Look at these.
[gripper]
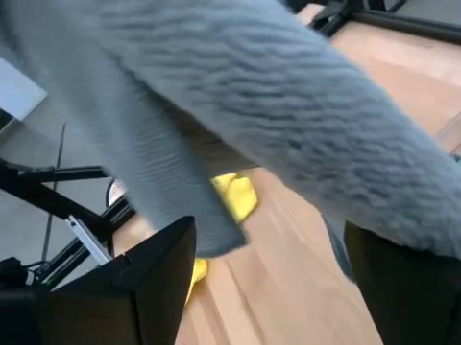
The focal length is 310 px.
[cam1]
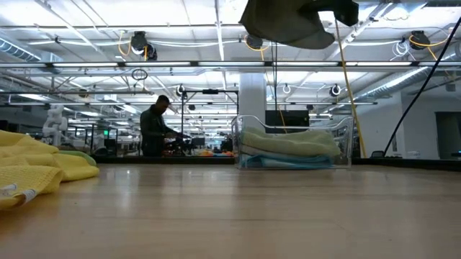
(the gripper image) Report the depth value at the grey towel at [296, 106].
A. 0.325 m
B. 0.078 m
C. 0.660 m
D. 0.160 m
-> B
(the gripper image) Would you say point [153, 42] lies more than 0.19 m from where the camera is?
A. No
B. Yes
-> A
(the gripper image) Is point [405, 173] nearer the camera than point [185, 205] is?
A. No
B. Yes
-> B
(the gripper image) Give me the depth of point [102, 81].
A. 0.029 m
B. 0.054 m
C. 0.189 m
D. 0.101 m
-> D
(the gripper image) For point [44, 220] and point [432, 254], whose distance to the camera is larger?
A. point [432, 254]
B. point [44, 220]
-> B
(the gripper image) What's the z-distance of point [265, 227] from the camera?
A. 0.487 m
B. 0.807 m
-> A
